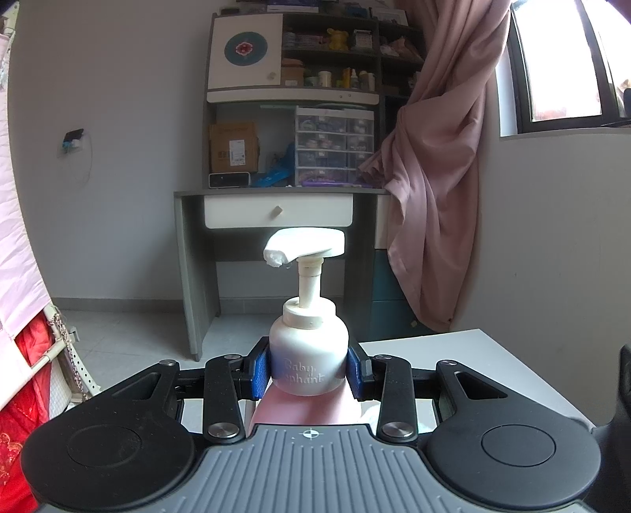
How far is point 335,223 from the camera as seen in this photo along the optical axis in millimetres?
1128

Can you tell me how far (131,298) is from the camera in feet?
5.328

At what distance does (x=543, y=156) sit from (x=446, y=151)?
1.337ft

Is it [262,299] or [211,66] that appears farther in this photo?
[262,299]

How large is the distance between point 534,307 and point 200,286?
134.1 cm

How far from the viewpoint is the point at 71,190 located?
1.369 m

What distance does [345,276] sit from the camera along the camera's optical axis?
173.9 cm

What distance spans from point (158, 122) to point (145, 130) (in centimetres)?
9.0

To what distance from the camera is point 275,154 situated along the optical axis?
4.887ft

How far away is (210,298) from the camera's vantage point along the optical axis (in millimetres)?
1509

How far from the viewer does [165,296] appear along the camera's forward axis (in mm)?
1649

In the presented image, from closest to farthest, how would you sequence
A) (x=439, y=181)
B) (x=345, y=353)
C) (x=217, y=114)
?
(x=345, y=353)
(x=439, y=181)
(x=217, y=114)

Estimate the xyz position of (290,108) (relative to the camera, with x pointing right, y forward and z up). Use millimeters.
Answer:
(-108, 1372, 816)

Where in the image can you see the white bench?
(465, 355)

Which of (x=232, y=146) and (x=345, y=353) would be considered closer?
(x=345, y=353)

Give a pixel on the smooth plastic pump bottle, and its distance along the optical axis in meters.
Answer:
[308,363], 0.111 meters

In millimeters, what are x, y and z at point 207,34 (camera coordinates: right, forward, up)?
(-589, 1245, 1337)

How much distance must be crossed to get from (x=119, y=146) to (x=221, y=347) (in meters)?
1.254

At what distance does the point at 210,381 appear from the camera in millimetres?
83
